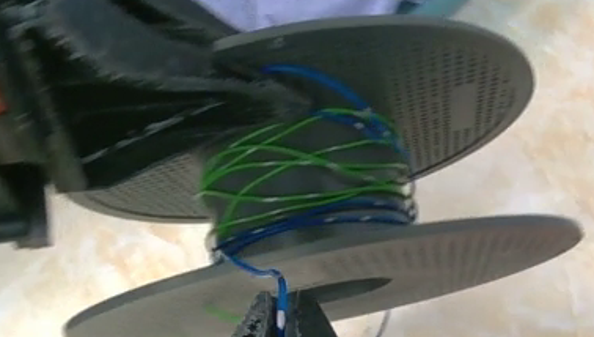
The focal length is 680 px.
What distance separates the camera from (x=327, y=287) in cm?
23.8

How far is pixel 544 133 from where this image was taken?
509mm

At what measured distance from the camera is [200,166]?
10.47 inches

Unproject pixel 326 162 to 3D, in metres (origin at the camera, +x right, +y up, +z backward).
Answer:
(0.010, 0.002, -0.241)

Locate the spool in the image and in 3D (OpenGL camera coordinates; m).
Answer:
[396,79], at (0.034, 0.030, -0.233)

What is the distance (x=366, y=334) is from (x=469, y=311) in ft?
0.24

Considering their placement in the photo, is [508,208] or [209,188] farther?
[508,208]

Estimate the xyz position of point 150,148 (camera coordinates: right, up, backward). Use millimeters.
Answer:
(-45, 6, -211)

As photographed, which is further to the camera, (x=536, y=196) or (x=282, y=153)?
(x=536, y=196)

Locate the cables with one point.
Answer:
(307, 180)

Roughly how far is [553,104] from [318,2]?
0.19m

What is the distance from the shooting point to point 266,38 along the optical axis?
0.20m

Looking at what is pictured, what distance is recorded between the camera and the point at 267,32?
197 mm

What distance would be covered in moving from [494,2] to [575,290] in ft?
0.80

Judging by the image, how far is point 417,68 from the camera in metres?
0.23

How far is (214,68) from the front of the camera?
0.19 meters

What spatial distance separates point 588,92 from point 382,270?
0.36m

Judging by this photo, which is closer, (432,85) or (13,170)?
(13,170)

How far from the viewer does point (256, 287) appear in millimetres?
219
